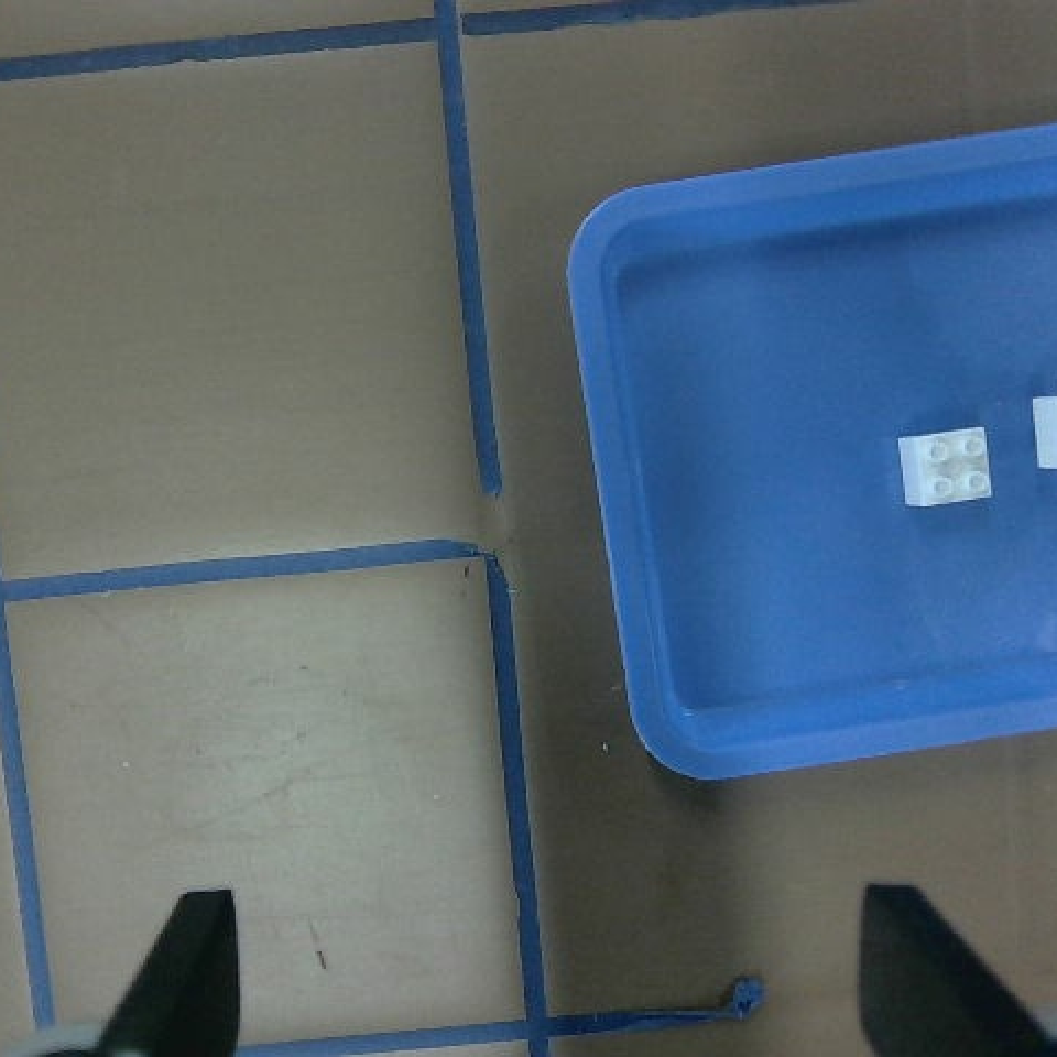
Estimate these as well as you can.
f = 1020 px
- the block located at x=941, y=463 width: 3.7 centimetres.
